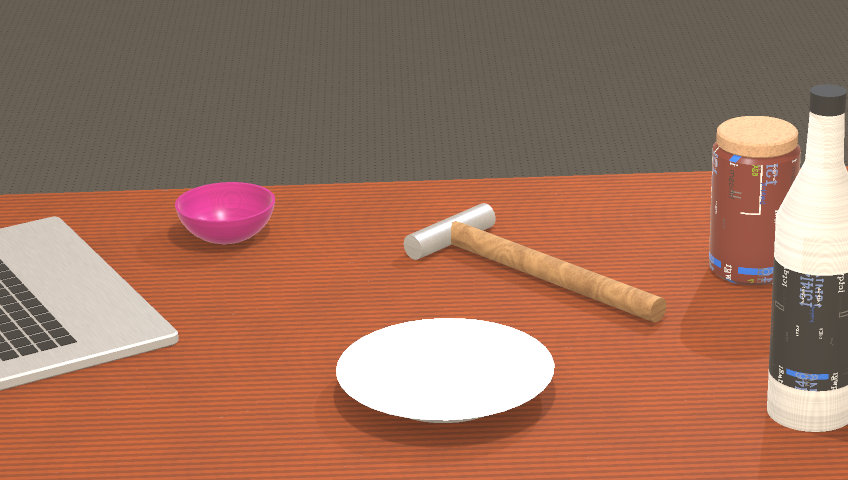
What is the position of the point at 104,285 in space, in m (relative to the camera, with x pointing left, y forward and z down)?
(0.319, 2.136, 0.045)

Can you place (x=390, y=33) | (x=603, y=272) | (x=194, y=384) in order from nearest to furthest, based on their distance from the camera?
(x=194, y=384)
(x=603, y=272)
(x=390, y=33)

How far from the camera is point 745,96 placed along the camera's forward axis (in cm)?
469.7

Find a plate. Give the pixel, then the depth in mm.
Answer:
[445,369], 1972 mm

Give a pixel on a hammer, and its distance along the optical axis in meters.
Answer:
(529, 261), 2.144 meters

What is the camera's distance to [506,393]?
1926mm

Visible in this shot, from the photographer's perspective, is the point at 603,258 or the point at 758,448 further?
the point at 603,258

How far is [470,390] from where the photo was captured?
1.93m

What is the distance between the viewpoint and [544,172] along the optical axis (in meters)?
4.33

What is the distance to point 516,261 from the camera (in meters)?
2.16

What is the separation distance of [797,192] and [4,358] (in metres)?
0.75

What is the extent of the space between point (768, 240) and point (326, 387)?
0.47 meters

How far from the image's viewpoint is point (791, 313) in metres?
1.82

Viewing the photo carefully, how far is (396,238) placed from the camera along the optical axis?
2.25 metres

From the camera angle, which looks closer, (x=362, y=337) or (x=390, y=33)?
(x=362, y=337)

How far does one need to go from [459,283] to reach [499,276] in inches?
1.69

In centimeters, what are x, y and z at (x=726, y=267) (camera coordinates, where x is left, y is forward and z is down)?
(-30.0, 212.4, 2.7)

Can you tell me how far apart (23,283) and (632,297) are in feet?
1.99

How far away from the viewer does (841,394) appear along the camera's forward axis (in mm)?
1849
